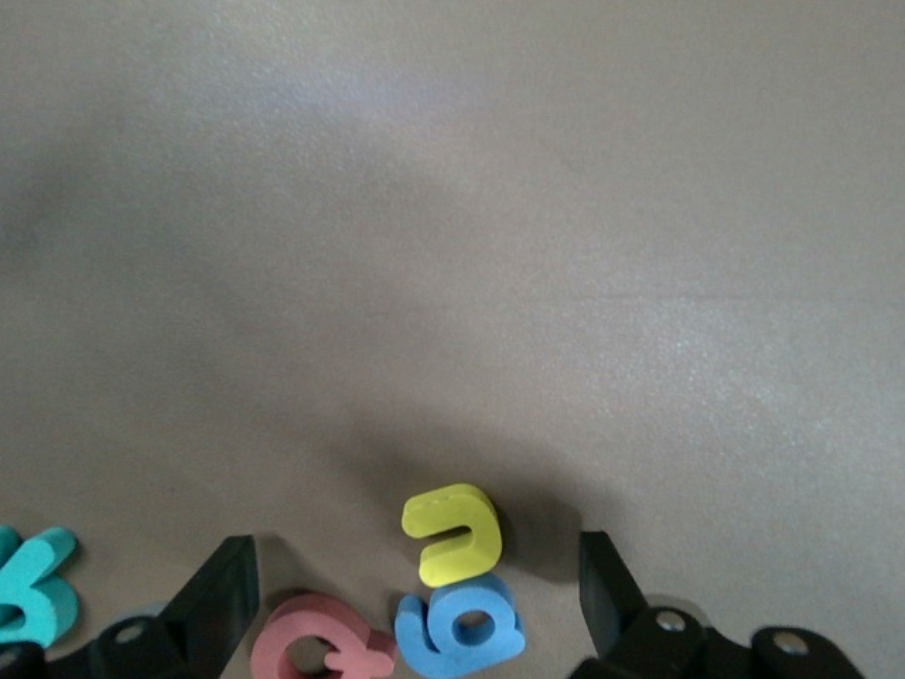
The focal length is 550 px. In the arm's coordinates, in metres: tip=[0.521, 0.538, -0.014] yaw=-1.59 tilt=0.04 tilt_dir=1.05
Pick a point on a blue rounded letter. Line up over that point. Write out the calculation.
Blue rounded letter: pixel (461, 628)
Going straight down, the gripper lands at: (419, 540)
Offset right in the picture ≈ 0.012 m
Offset up in the picture ≈ -0.020 m
Picture right, in the arm's axes = (cos(yaw), sin(yaw)) = (cos(-1.59), sin(-1.59)) = (-0.019, -1.000)
Picture up, in the arm's axes = (-sin(yaw), cos(yaw)) = (1.000, -0.019)
Move = offset right · picture right + offset up · picture up = 0.012 · (-0.019, -1.000) + (-0.020) · (1.000, -0.019) = (-0.020, -0.012) m
New position = tip + move = (0.521, 0.538) + (-0.020, -0.012) = (0.501, 0.526) m
Length of the move = √((-0.020)² + (-0.012)²) = 0.023 m
Already lined up (within 0.02 m)? 0.023 ≥ 0.02, so no
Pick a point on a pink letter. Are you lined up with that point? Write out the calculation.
Pink letter: pixel (318, 640)
Going straight down, the gripper lands at: (419, 540)
Offset right in the picture ≈ -0.028 m
Offset up in the picture ≈ -0.024 m
Picture right, in the arm's axes = (cos(yaw), sin(yaw)) = (cos(-1.59), sin(-1.59)) = (-0.019, -1.000)
Picture up, in the arm's axes = (-sin(yaw), cos(yaw)) = (1.000, -0.019)
Move = offset right · picture right + offset up · picture up = -0.028 · (-0.019, -1.000) + (-0.024) · (1.000, -0.019) = (-0.023, 0.028) m
New position = tip + move = (0.521, 0.538) + (-0.023, 0.028) = (0.498, 0.566) m
Length of the move = √((-0.023)² + 0.028²) = 0.036 m
Lined up (within 0.02 m)? 0.036 ≥ 0.02, so no
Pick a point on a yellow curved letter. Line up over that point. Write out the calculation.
Yellow curved letter: pixel (485, 534)
Going straight down, the gripper lands at: (419, 540)
Offset right in the picture ≈ 0.020 m
Offset up in the picture ≈ 0.009 m
Picture right, in the arm's axes = (cos(yaw), sin(yaw)) = (cos(-1.59), sin(-1.59)) = (-0.019, -1.000)
Picture up, in the arm's axes = (-sin(yaw), cos(yaw)) = (1.000, -0.019)
Move = offset right · picture right + offset up · picture up = 0.020 · (-0.019, -1.000) + 0.009 · (1.000, -0.019) = (0.009, -0.020) m
New position = tip + move = (0.521, 0.538) + (0.009, -0.020) = (0.530, 0.518) m
Length of the move = √(0.009² + (-0.020)²) = 0.022 m
Already lined up (within 0.02 m)? 0.022 ≥ 0.02, so no
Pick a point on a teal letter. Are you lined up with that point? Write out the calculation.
Teal letter: pixel (36, 594)
Going straight down, the gripper lands at: (419, 540)
Offset right in the picture ≈ -0.104 m
Offset up in the picture ≈ -0.007 m
Picture right, in the arm's axes = (cos(yaw), sin(yaw)) = (cos(-1.59), sin(-1.59)) = (-0.019, -1.000)
Picture up, in the arm's axes = (-sin(yaw), cos(yaw)) = (1.000, -0.019)
Move = offset right · picture right + offset up · picture up = -0.104 · (-0.019, -1.000) + (-0.007) · (1.000, -0.019) = (-0.005, 0.104) m
New position = tip + move = (0.521, 0.538) + (-0.005, 0.104) = (0.516, 0.642) m
Length of the move = √((-0.005)² + 0.104²) = 0.104 m
Lined up (within 0.02 m)? 0.104 ≥ 0.02, so no
